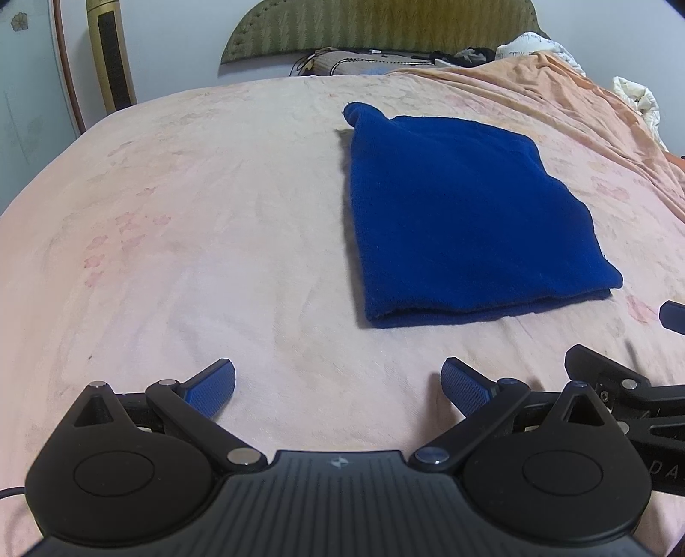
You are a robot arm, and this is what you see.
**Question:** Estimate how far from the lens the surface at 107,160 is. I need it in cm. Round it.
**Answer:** 34 centimeters

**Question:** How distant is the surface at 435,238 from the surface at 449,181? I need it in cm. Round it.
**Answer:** 7 centimeters

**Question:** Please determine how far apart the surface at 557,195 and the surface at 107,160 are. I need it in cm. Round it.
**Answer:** 55 centimeters

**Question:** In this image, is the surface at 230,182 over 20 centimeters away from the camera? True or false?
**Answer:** true

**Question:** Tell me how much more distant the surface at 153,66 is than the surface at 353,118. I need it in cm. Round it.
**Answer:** 67 centimeters

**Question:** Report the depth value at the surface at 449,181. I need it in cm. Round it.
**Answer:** 23 centimeters

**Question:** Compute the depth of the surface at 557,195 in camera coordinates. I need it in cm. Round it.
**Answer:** 23 centimeters

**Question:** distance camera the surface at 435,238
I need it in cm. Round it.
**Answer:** 20 centimeters

